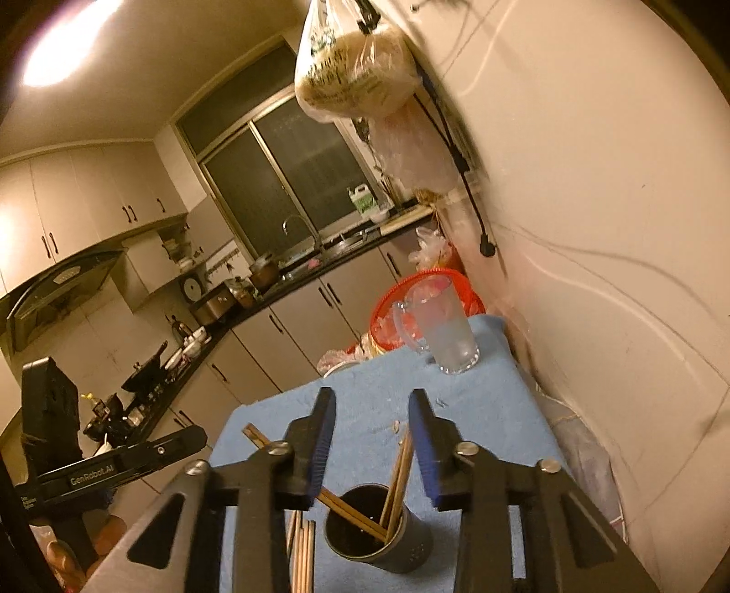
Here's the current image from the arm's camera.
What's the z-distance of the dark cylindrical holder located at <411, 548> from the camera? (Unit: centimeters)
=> It's about 19.7 cm away.
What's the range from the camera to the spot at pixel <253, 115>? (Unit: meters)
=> 1.557 m, roughly.
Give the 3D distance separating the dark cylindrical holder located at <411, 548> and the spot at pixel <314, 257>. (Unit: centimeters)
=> About 174.4 cm, straight-line.
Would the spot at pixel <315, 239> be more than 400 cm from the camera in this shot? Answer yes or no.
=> No
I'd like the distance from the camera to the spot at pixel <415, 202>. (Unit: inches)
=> Close to 67.2 in.
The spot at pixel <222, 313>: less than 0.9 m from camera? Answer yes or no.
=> No
